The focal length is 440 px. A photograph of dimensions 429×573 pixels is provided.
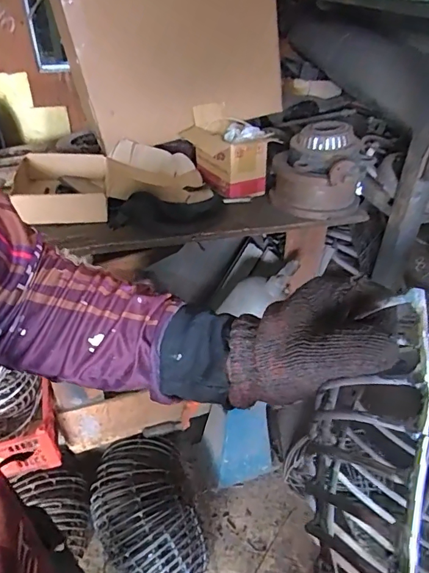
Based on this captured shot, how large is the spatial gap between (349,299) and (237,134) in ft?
2.978

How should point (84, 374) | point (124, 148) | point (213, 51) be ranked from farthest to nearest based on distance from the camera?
point (213, 51) > point (124, 148) > point (84, 374)

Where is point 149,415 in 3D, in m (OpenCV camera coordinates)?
(-0.191, 0.377, 1.259)

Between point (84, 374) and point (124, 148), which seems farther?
point (124, 148)

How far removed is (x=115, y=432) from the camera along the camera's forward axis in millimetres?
1287

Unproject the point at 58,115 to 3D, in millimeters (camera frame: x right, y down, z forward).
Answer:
(-636, -694, 1776)

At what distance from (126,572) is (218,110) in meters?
1.186

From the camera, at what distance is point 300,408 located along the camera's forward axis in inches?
56.66

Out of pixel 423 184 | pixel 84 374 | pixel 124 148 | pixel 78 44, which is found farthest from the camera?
pixel 124 148

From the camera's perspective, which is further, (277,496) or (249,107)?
(249,107)

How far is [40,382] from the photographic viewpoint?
1228 millimetres

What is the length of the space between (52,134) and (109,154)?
29.05 inches

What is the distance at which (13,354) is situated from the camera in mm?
324

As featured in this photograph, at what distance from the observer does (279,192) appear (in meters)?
1.098

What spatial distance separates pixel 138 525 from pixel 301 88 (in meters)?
1.548

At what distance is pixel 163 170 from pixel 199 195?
0.823 feet

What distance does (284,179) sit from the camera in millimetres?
1061

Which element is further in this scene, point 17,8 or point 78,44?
point 17,8

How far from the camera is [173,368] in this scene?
305 millimetres

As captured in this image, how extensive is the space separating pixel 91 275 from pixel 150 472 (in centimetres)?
101.7

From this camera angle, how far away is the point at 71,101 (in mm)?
1746

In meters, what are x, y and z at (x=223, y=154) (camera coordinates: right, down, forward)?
(0.020, -0.329, 1.101)

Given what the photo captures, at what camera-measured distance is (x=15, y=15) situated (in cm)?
154.1
